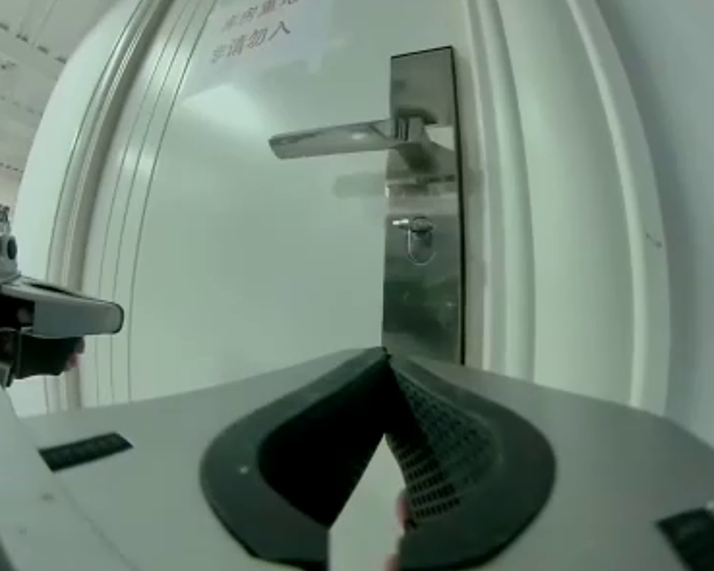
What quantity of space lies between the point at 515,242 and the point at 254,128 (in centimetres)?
33.7

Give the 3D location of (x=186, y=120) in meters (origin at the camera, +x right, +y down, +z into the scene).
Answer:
(-0.293, -0.254, 0.406)

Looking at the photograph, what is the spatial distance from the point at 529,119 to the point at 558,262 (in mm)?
109

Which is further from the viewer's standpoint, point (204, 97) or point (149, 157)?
point (149, 157)

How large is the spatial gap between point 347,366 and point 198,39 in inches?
27.15

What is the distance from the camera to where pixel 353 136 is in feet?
0.656

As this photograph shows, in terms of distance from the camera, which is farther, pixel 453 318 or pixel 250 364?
pixel 250 364

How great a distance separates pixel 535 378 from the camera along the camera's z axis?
0.178 meters

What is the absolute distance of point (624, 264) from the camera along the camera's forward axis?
0.138m

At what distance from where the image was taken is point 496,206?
19.2 centimetres

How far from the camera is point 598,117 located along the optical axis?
13.6cm

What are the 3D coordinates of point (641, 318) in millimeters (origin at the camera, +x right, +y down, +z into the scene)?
(167, 31, 132)

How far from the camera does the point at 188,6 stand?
1.585 ft

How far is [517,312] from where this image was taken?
0.609 feet

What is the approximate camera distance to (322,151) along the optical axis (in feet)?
0.728

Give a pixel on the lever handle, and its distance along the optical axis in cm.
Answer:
(343,138), 20.5 cm

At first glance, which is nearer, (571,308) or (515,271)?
(571,308)

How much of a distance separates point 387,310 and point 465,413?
184 mm

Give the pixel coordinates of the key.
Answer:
(416,235)
